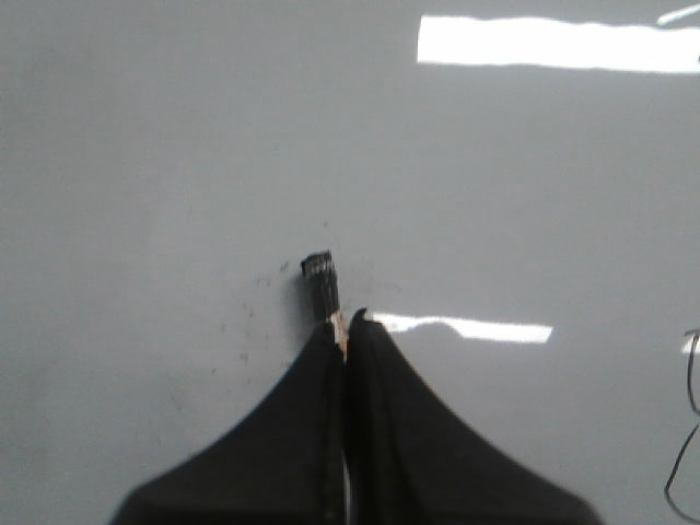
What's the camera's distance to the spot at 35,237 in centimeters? Roughly 36.6 cm from the viewpoint.
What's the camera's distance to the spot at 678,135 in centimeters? Roughly 39.8 cm from the viewpoint.
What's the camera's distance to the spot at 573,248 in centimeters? Roughly 37.6 cm from the viewpoint.
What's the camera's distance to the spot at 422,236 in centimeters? Roughly 37.4 cm from the viewpoint.
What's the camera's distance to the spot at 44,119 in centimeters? Roughly 38.4 cm from the viewpoint.
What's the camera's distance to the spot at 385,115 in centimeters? Roughly 39.1 cm from the viewpoint.
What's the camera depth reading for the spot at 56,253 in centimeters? Estimated at 36.4 cm.
